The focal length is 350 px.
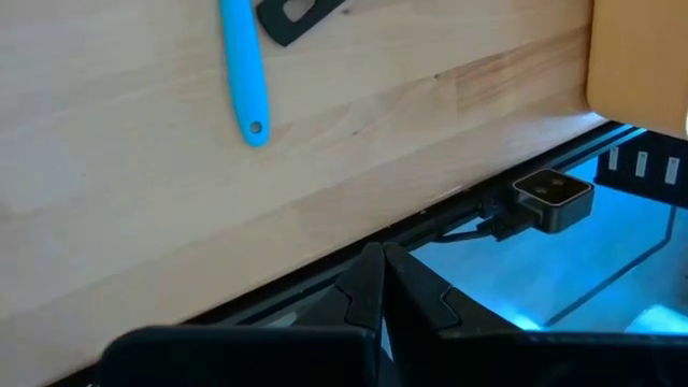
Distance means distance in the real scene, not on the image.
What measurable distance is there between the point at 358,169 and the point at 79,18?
0.16 meters

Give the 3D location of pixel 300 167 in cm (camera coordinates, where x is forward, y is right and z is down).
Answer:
(21.8, -2.9, -1.9)

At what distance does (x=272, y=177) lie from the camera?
8.38 inches

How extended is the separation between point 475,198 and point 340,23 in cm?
17.6

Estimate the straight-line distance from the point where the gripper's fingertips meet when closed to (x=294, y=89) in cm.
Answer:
12.9

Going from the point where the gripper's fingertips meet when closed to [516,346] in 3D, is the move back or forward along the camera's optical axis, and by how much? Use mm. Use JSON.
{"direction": "back", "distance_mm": 74}

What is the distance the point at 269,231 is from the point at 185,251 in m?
0.05

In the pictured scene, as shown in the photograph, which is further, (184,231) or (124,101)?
(184,231)

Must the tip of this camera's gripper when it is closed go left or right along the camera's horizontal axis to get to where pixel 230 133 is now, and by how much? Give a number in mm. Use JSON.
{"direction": "left", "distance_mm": 75}

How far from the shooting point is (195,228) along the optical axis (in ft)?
0.67

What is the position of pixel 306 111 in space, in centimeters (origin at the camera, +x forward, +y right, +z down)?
(20.8, -2.4, -5.1)

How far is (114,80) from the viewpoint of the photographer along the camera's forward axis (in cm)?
16.3

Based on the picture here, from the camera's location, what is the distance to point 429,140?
0.25 m

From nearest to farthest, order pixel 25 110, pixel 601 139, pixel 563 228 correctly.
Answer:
1. pixel 25 110
2. pixel 563 228
3. pixel 601 139

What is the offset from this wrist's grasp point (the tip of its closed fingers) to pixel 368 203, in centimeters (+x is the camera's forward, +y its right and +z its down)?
(14.0, 0.5, -1.4)

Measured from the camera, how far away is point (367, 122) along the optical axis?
0.23 metres

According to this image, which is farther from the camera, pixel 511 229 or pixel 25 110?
pixel 511 229

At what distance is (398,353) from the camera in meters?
0.08

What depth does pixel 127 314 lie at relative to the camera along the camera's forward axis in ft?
0.66

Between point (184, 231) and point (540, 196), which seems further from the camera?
point (540, 196)

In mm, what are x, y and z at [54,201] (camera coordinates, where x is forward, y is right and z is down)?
(169, -143, 2)

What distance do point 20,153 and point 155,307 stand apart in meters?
0.11

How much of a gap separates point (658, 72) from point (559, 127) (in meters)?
0.08

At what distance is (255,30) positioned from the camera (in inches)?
6.97

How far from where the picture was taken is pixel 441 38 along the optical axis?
23.1cm

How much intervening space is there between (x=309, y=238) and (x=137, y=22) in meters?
0.15

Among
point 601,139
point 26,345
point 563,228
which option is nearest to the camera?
point 26,345
